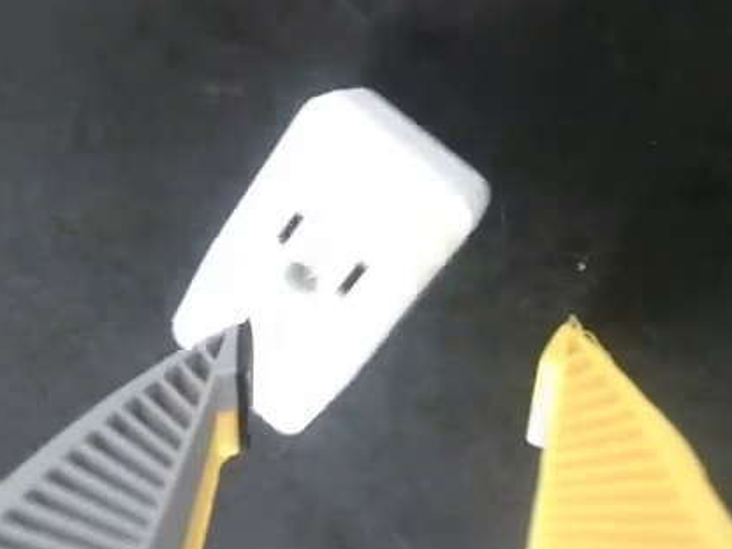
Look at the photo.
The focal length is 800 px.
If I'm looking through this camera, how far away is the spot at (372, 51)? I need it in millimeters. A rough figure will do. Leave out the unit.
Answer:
132
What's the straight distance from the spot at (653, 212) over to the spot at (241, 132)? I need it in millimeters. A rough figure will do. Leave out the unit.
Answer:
69
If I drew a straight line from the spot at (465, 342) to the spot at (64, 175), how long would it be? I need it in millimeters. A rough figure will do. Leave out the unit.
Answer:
85
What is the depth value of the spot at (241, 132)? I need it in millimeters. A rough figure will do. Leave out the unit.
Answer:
142
